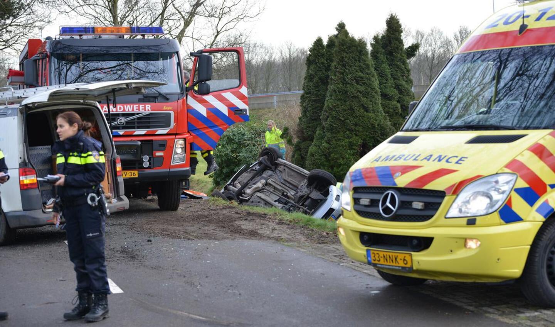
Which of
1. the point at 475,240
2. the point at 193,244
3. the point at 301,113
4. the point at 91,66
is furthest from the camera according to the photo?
the point at 301,113

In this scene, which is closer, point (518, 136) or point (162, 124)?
point (518, 136)

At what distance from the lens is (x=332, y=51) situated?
715 inches

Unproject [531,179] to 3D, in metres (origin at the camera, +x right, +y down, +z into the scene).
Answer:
(2.03, 0.13, 5.30)

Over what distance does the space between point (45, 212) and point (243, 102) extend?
4.81 meters

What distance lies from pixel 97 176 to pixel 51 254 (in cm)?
340

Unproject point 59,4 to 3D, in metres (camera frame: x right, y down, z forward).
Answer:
(-8.29, -6.05, 25.22)

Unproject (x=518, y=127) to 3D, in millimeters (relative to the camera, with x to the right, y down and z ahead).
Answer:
(2121, -315, 5828)

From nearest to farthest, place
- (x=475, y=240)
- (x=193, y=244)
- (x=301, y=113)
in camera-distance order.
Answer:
(x=475, y=240) → (x=193, y=244) → (x=301, y=113)

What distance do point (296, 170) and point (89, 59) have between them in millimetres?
4532

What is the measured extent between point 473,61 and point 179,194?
23.9 feet

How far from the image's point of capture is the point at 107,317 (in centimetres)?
566

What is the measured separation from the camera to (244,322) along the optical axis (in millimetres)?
5434

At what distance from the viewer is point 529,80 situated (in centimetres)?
614

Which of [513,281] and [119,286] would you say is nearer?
[513,281]

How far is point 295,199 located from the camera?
12.9 m

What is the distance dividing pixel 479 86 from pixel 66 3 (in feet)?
72.3

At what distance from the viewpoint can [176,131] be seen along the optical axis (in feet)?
39.3

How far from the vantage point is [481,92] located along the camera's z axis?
641 centimetres

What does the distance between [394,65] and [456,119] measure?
49.7 ft

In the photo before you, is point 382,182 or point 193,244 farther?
point 193,244

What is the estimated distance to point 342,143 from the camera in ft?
50.5

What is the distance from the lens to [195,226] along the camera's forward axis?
1076 cm
